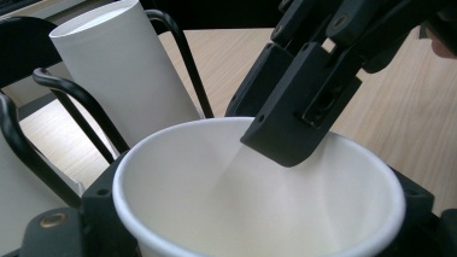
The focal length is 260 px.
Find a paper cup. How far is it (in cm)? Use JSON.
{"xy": [262, 217], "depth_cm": 10.1}
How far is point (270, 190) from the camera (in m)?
0.098
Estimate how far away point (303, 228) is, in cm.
9.2
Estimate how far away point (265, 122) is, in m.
0.089
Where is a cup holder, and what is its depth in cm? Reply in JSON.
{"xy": [25, 152], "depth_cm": 11.1}
